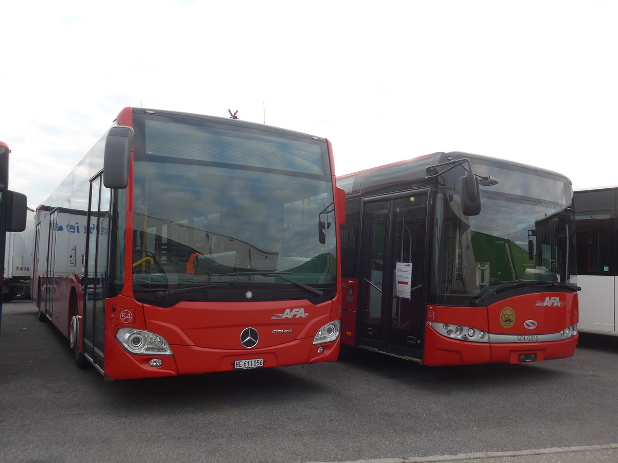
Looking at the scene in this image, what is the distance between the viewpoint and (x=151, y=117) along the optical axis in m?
5.94

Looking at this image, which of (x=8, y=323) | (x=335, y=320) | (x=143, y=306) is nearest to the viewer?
(x=143, y=306)

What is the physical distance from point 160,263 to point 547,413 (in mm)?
4363

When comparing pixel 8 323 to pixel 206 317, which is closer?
pixel 206 317

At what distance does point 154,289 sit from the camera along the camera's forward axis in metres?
5.58

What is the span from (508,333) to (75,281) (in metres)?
5.81

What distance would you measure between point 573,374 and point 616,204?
3.79 metres

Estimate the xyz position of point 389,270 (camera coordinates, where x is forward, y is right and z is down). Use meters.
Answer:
(8.00, 1.12, 0.55)

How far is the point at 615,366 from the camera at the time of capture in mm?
9188

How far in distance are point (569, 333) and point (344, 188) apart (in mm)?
4022

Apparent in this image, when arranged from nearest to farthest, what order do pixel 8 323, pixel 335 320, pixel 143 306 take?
1. pixel 143 306
2. pixel 335 320
3. pixel 8 323

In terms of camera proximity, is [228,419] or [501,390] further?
[501,390]

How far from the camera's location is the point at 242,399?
21.1 feet

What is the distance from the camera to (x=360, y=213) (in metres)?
8.80

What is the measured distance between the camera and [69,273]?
27.5ft

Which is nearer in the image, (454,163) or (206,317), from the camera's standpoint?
(206,317)

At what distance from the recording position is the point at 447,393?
7.02 meters

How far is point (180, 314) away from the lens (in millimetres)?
5664

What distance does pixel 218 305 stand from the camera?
5.83 meters

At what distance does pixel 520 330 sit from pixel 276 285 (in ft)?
10.9

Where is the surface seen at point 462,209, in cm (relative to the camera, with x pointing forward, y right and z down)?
(701, 189, -27)

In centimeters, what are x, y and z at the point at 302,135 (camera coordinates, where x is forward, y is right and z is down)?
(688, -8, -117)

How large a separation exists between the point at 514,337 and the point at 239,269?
3.71m
